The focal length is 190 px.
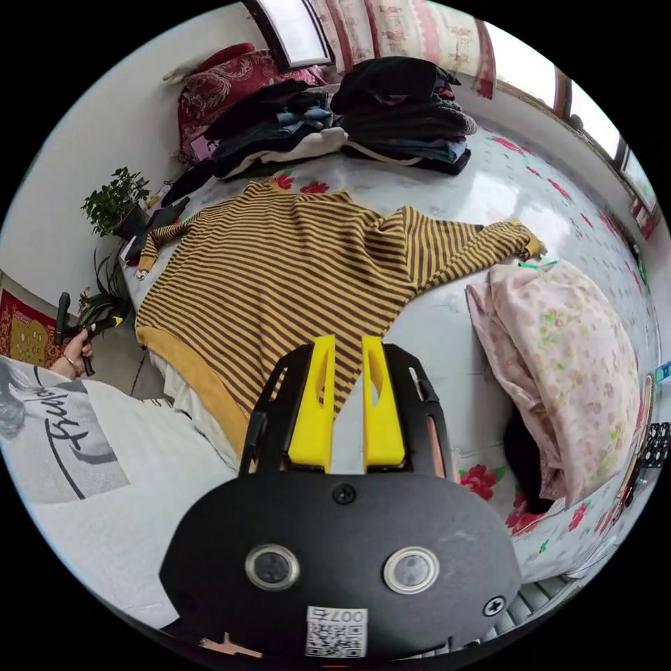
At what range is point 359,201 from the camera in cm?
36.3

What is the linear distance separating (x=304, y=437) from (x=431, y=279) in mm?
294

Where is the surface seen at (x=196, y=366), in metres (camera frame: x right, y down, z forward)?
(-0.249, 0.045, 0.300)

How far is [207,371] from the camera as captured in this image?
0.969ft

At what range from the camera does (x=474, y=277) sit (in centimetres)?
26.8

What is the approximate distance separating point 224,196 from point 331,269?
0.585 m

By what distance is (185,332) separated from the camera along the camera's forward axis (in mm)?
335

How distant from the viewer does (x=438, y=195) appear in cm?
33.5

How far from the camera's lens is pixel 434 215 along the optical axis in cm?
31.9

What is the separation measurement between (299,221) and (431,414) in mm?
411

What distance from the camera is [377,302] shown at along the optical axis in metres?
0.279

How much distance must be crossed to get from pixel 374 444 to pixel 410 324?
235 mm

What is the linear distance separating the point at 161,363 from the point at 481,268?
668mm

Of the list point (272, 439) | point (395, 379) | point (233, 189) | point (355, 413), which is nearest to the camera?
point (272, 439)

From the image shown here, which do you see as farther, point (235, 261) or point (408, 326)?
point (235, 261)

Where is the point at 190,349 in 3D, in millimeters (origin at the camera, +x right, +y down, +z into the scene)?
(-277, 14, 318)

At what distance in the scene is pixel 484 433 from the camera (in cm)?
20.6

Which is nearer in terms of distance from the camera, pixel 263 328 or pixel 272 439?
pixel 272 439

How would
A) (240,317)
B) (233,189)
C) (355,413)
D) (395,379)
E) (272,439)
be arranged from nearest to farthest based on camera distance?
(272,439), (395,379), (355,413), (240,317), (233,189)

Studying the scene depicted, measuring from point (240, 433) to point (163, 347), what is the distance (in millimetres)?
275

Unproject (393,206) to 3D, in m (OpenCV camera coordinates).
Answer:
(0.126, -0.283, 0.342)

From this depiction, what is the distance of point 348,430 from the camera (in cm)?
24.2
